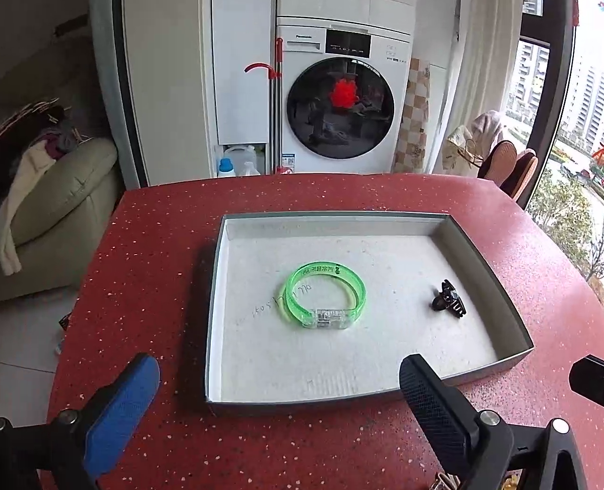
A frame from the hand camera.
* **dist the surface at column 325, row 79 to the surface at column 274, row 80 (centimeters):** 29
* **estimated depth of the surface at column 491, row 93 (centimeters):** 95
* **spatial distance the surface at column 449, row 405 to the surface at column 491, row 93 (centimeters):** 139
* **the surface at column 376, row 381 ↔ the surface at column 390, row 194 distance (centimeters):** 32
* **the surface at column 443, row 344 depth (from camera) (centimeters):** 24
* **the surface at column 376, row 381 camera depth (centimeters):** 21
